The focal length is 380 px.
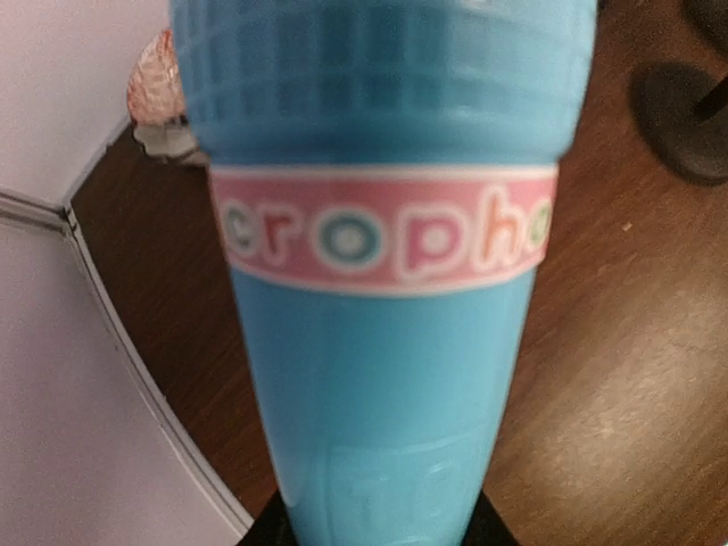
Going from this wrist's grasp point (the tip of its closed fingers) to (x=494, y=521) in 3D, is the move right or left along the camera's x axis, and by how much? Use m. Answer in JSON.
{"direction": "right", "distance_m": 0.021}

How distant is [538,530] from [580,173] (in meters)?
0.26

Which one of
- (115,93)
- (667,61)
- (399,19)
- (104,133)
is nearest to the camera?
(399,19)

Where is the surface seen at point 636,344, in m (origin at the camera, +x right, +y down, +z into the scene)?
(0.184, 0.042, 0.224)

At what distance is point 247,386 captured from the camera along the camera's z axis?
0.902ft

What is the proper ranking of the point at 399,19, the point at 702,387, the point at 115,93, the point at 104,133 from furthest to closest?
the point at 104,133, the point at 115,93, the point at 702,387, the point at 399,19

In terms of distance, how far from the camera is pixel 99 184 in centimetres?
33.5

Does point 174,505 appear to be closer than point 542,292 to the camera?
No

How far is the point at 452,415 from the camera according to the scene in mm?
45

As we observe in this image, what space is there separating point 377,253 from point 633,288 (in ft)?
0.86

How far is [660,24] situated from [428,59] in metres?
0.41

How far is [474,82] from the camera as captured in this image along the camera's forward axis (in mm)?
32

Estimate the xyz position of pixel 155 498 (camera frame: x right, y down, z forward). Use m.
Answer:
(-0.186, 0.181, 0.254)

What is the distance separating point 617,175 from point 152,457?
45.0cm

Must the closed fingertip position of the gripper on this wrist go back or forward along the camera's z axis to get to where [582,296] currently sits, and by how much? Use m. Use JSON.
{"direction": "forward", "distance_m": 0.142}

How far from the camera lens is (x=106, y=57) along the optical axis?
0.28m

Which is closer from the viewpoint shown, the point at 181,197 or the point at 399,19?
the point at 399,19

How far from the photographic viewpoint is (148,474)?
0.872 ft

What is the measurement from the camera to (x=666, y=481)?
0.20 metres

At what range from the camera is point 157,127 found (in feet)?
0.84

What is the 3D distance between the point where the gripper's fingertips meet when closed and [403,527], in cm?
4.7

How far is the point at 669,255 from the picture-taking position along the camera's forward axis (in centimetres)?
22.4

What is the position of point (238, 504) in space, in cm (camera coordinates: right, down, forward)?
(-11.2, 18.1, 26.8)

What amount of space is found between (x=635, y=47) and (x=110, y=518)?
580 mm

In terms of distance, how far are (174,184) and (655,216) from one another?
40.1cm

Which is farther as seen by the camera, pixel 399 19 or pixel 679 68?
pixel 679 68

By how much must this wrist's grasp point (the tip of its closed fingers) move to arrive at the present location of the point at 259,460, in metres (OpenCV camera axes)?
(-0.090, 0.083, 0.174)
